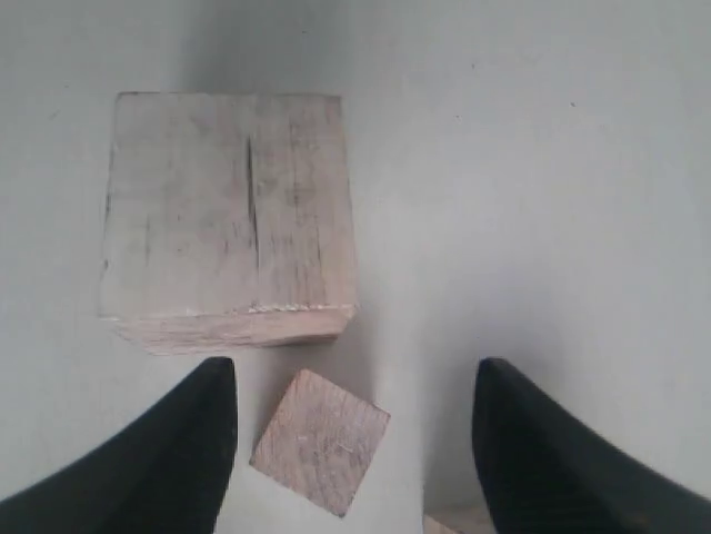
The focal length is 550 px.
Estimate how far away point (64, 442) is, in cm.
22.1
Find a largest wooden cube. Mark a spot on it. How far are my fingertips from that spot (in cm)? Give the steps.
Where the fingertips would meet: pixel (351, 390), depth ~ 12.0 cm
Largest wooden cube: pixel (228, 244), depth ~ 17.2 cm
Forward = object depth - fingertip depth = 17.2 - 12.0 = 5.2 cm
Right of the fingertips ~ -3.9 cm
Down from the fingertips ~ -3.2 cm
Total distance = sqrt(forward**2 + right**2 + down**2) = sqrt(5.2**2 + (-3.9)**2 + (-3.2)**2) = 7.2 cm
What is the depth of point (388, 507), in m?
0.231
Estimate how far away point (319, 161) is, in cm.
18.7
